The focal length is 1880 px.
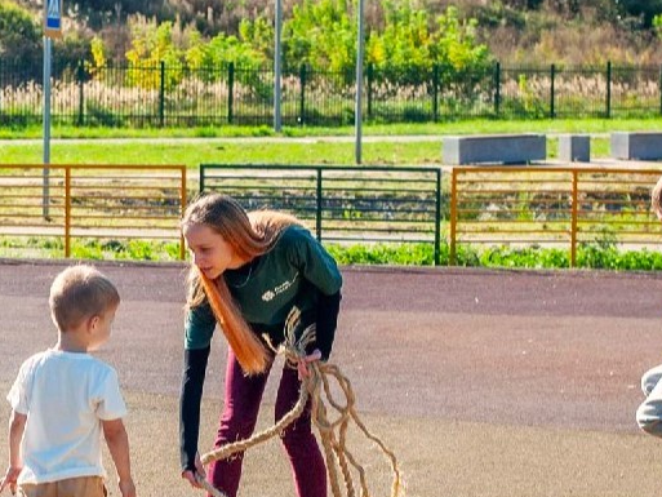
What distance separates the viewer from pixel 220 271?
6434 millimetres

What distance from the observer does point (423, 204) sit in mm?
22606

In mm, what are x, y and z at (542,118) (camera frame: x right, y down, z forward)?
(5628, -3463, 50043)

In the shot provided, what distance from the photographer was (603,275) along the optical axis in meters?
19.7

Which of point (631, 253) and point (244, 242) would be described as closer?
point (244, 242)

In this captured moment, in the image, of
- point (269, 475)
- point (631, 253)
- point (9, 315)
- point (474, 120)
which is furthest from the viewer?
point (474, 120)

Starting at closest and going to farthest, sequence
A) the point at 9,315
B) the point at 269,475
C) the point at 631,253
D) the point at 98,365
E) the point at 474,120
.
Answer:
the point at 98,365 → the point at 269,475 → the point at 9,315 → the point at 631,253 → the point at 474,120

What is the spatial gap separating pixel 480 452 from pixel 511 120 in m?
40.2

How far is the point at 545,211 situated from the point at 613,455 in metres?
13.3

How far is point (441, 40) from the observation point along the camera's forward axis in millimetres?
55185

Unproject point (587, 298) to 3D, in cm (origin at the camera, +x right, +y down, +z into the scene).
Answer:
(239, 47, 1750)

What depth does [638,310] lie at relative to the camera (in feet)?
54.3

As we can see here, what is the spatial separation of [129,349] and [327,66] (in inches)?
1572

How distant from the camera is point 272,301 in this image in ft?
21.8

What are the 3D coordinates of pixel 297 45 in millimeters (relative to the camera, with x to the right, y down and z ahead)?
(-973, -5873, 54641)

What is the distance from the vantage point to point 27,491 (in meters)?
5.93

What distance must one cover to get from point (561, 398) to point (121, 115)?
34.9m

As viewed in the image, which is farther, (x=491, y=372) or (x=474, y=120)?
(x=474, y=120)

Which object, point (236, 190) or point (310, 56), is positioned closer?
point (236, 190)

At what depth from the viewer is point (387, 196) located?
21952 mm

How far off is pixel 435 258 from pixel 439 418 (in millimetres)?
10798

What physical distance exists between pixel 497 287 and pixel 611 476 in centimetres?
983

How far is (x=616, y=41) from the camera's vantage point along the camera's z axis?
62094 millimetres
